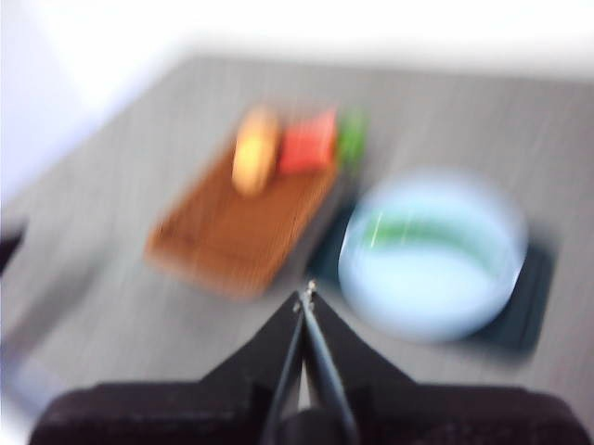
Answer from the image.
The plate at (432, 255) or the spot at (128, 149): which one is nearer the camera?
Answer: The plate at (432, 255)
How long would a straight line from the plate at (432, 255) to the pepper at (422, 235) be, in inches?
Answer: About 1.2 inches
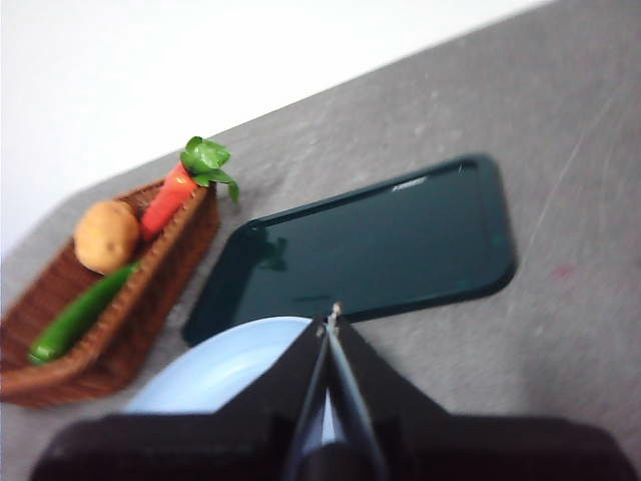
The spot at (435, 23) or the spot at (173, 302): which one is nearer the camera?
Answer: The spot at (173, 302)
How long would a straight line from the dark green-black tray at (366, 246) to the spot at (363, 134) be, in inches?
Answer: About 8.8 inches
